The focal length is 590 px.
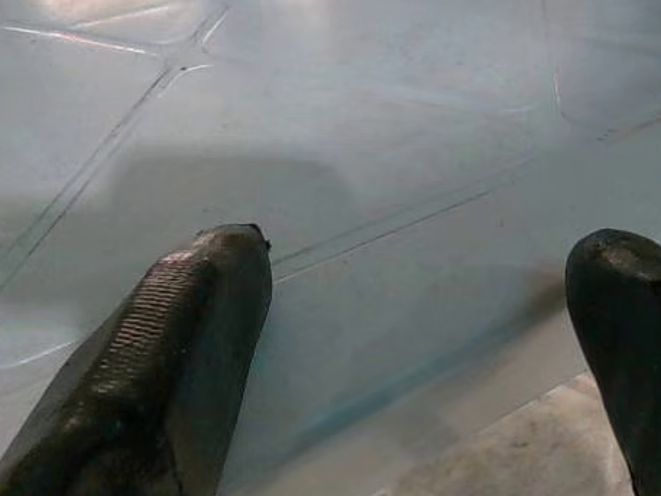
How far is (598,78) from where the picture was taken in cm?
15.8

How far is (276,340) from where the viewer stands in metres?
0.102

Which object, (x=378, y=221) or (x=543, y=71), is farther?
(x=543, y=71)

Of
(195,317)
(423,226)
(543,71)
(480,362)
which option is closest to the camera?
(195,317)

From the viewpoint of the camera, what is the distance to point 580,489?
753mm

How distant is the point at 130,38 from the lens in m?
0.187

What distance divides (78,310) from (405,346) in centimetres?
5.9

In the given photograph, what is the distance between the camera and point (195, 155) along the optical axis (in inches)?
5.52

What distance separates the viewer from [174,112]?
15.5 centimetres

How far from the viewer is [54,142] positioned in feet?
0.483

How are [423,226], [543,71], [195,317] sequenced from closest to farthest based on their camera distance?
[195,317], [423,226], [543,71]

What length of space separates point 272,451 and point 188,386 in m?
0.026

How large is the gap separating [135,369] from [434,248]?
68 mm

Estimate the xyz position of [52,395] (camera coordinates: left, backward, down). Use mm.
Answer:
(29, -65, 16)

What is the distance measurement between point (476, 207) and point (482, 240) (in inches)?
0.40

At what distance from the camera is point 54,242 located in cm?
12.2

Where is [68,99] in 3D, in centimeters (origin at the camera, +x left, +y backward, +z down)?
(7.0, -16.2, -4.0)

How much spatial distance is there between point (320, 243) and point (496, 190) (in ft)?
0.137

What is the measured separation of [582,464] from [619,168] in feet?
2.511

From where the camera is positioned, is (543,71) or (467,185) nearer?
(467,185)

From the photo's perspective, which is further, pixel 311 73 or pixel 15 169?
pixel 311 73

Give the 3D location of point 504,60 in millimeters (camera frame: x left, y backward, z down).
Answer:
(-52, -167, -56)

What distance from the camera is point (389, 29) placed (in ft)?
0.602
